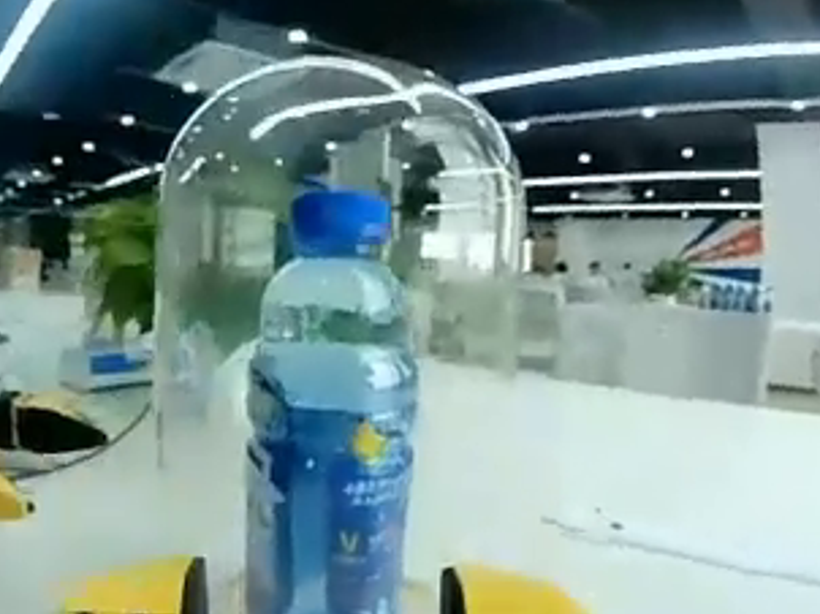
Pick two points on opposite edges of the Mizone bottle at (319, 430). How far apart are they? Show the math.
Actual span ≈ 6.5 cm
Endpoints: (248, 430), (414, 430)
Apparent span = 414 - 248 = 166 px
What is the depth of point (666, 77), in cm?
369.5
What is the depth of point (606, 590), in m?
0.298
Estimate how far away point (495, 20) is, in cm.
335.1
